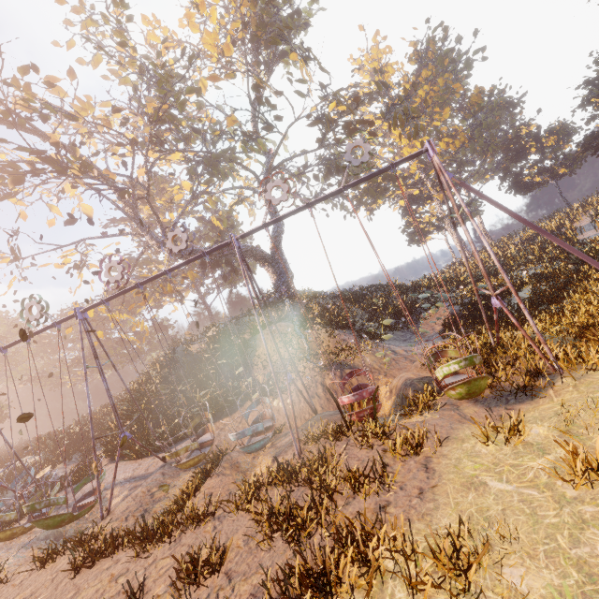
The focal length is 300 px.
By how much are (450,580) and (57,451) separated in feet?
84.6

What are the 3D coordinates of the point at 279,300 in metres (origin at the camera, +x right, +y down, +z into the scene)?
(-1.60, 0.11, 23.75)

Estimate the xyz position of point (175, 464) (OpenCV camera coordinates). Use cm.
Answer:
(-384, 512, 928)

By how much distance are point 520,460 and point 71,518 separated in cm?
1163

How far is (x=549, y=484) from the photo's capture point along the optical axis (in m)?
3.84

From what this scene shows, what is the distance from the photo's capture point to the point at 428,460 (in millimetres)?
5297

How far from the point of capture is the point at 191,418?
45.8 ft

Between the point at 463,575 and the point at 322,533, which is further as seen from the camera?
the point at 322,533

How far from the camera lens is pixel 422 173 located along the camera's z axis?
41625 millimetres

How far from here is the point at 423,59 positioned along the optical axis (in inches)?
1421

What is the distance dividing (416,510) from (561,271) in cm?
1594

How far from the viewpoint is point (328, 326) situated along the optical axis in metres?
16.0

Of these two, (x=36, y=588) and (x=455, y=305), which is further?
(x=455, y=305)

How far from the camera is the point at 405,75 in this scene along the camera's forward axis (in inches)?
1400

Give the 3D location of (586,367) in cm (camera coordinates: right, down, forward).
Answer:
(568, 134, 593)

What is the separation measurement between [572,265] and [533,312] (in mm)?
6963

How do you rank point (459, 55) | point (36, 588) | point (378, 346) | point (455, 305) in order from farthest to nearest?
point (459, 55), point (455, 305), point (378, 346), point (36, 588)

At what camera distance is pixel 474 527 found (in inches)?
144

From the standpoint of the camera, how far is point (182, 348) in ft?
56.9

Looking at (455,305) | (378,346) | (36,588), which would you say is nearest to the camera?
(36,588)

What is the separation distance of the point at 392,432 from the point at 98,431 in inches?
978

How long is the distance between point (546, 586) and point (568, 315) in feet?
32.6

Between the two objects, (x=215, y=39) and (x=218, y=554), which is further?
(x=215, y=39)
